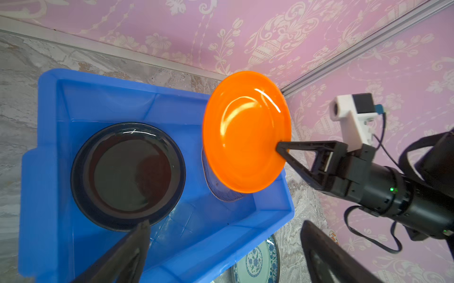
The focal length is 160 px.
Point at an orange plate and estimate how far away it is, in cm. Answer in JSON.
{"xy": [245, 132], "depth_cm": 22.6}
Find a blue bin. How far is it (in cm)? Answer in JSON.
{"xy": [49, 171], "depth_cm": 13.3}
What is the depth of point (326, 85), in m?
0.652
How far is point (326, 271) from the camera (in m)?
0.078
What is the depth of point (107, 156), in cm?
22.2
